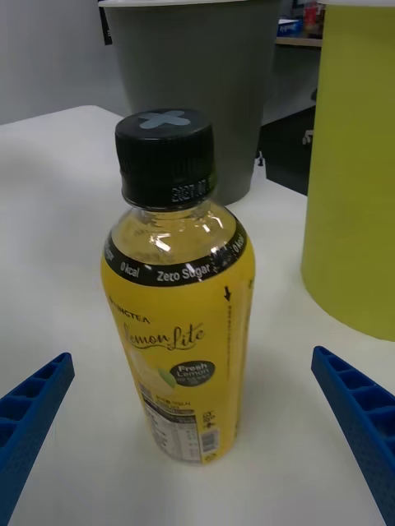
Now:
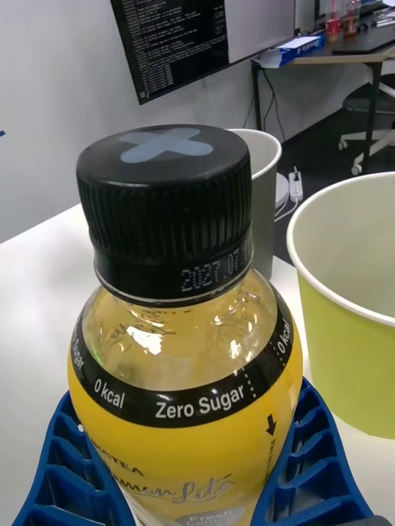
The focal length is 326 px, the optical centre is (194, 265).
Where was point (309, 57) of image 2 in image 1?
[287, 38]
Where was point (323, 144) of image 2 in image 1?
[288, 137]
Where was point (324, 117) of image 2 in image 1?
[290, 113]
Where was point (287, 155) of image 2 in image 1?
hidden
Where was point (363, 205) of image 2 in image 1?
out of view
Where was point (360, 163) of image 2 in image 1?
hidden
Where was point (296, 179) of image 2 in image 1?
[260, 165]
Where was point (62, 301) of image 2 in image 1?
out of view
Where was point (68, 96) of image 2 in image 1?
[22, 22]
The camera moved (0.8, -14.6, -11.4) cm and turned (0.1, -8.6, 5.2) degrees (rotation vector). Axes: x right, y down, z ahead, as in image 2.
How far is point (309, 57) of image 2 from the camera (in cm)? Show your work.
In image 1: (287, 38)
Lens distortion: too large to triangulate
Estimated depth: about 183.6 cm
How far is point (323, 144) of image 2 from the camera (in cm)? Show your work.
In image 1: (288, 137)
Lens distortion: small
With the camera's turn undone = (288, 137) rotated by (-0.1, 8.6, -5.2) degrees = (331, 120)
Shift in y = 120 - 144 = -24 px
Pixels from centre = 120 - 265 = -145 px
Depth = (focal length * move down - pixels from centre * move ahead) / shift = (326 * (-14.6) - (-145) * (-11.4)) / (-24) = (-4759.6 - 1653) / (-24) = -6412.6 / (-24) = 267.2 cm
